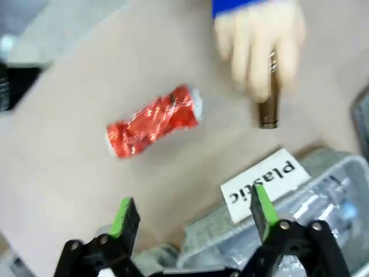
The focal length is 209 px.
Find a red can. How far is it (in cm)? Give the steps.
Location: (154, 122)
Edges: (108, 144), (201, 99)
Apparent span = √((201 − 108)² + (144 − 99)²) = 103 px
Actual span ≈ 13.0 cm
Distance from the camera = focal length × actual span / apparent span = 209 × 13.0 / 103 = 26.4 cm
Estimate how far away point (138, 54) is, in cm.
28.0
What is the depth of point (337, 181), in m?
0.28
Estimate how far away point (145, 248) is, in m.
0.33
